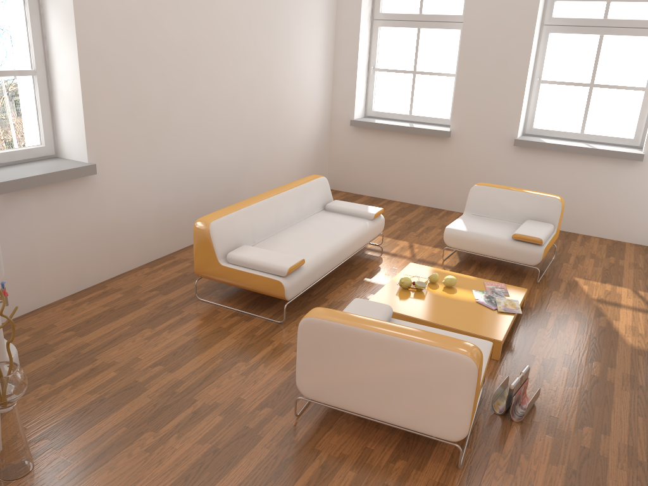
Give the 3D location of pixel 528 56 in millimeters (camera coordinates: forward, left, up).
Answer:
(6256, -2275, 2077)

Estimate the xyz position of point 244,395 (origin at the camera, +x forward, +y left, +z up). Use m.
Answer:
(3.26, 0.46, -0.88)

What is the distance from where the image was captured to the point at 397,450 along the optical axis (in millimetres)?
2877

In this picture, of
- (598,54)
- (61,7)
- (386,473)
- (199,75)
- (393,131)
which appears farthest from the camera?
(393,131)

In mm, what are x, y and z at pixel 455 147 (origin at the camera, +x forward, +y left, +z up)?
(6917, -1626, 1182)

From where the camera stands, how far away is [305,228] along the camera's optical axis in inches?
199

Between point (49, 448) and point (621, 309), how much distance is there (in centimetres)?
425

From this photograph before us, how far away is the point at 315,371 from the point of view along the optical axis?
2.89 meters

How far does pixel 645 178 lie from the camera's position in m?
6.04

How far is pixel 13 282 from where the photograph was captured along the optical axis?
3.92 meters

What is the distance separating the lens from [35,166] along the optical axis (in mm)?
4086

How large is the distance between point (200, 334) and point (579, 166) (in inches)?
185

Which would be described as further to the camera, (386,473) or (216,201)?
(216,201)

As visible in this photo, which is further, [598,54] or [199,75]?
[598,54]

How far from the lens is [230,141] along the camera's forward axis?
18.9 feet

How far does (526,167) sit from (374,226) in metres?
2.34

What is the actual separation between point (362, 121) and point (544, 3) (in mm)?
2489

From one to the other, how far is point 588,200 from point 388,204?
2369 millimetres

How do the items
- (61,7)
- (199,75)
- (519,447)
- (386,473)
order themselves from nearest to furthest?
(386,473) < (519,447) < (61,7) < (199,75)

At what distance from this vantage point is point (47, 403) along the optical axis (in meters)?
3.10

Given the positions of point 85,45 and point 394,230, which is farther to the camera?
point 394,230

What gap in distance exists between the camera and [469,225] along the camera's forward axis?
213 inches

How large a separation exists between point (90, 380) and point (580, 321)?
140 inches
